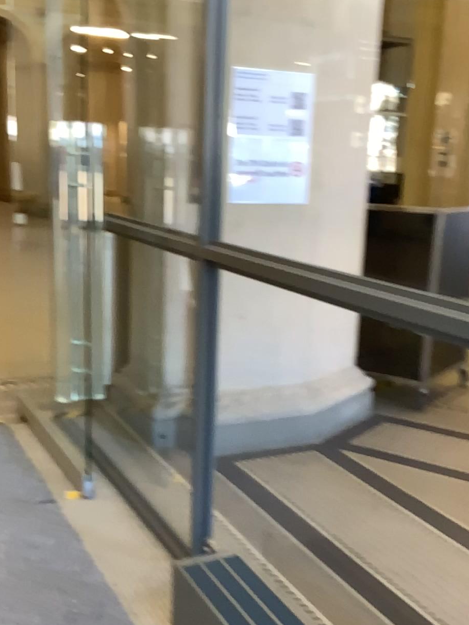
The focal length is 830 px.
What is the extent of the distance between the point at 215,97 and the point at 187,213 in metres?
1.21

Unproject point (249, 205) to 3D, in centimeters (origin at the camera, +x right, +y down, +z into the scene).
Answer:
(7, -51, 401)

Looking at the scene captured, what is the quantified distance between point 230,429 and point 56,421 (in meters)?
0.99

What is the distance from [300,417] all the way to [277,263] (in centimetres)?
226

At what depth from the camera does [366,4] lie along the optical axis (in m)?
4.17

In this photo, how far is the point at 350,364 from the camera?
15.4 feet

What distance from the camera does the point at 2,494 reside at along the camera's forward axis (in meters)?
3.47

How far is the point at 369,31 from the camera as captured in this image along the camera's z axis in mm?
4198

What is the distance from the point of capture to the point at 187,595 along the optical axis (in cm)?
222

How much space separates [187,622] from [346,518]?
1.33 metres

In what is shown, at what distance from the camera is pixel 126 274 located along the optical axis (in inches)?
167

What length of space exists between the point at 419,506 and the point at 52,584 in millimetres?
1613

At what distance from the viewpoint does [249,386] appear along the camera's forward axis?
4.18 meters

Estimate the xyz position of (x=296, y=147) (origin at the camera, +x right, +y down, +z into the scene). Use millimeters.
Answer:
(299, -796, 4065)

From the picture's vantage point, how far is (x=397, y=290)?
172cm

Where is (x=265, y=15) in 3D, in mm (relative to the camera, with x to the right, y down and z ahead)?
(142, -1352, 3881)

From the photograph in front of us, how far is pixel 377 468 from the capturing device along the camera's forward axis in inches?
157
